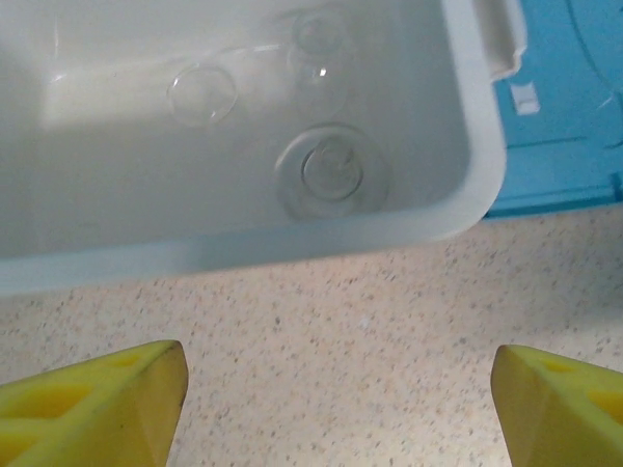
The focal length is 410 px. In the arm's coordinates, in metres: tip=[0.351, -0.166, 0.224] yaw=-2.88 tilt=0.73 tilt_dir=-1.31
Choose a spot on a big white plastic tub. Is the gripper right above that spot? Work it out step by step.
Big white plastic tub: at (201, 119)
Spot straight below the gripper: (338, 338)
Gap right in the picture ~ -0.115 m
Gap up in the picture ~ 0.174 m
Picture right, in the arm's axes = (cos(yaw), sin(yaw)) = (cos(-2.88), sin(-2.88)) = (-0.966, -0.259)
Picture up, in the arm's axes = (-sin(yaw), cos(yaw)) = (0.259, -0.966)
Move = gap right * picture right + gap up * picture up = -0.115 * (-0.966, -0.259) + 0.174 * (0.259, -0.966) = (0.156, -0.138) m
Target = tip + move = (0.351, -0.166) + (0.156, -0.138) = (0.507, -0.304) m
Length of the move = sqrt(0.156**2 + (-0.138)**2) = 0.208 m
Lined up (within 0.02 m)? 0.208 >= 0.02, so no
